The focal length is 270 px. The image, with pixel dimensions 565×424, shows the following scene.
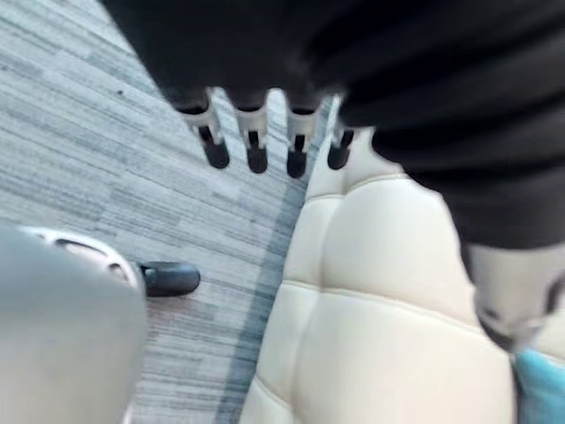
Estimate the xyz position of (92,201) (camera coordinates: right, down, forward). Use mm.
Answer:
(-383, -37, 519)

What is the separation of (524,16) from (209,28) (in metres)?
0.073

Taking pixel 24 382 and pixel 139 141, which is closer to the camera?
pixel 24 382

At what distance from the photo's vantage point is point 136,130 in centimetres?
57.3

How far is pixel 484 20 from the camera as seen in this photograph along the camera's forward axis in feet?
0.210

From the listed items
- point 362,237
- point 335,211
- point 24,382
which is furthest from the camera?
point 335,211

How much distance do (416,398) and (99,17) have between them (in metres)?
0.904

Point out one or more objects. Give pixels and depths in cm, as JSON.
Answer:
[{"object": "blue cushion", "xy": [544, 389], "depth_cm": 35.7}]

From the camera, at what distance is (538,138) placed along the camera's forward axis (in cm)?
7.6

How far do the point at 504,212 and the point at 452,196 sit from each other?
18 mm

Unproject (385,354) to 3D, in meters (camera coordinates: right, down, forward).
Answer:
(0.116, 0.162, 0.323)

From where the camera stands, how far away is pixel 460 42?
69mm

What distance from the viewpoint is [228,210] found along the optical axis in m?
0.635

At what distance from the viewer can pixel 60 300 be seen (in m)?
0.174

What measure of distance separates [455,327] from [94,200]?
0.650m

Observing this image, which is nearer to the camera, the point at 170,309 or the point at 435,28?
the point at 435,28

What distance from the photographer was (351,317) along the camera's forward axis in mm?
356

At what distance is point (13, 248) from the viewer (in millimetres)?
167
